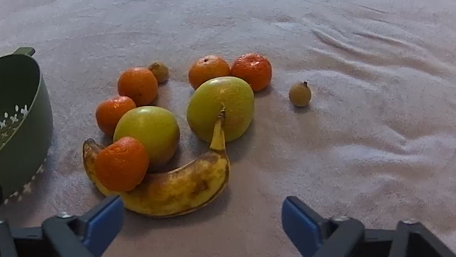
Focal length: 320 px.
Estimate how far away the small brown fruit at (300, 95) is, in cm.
34.5
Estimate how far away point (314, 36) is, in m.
0.418
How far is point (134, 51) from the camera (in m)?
0.447
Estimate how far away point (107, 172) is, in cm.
25.1
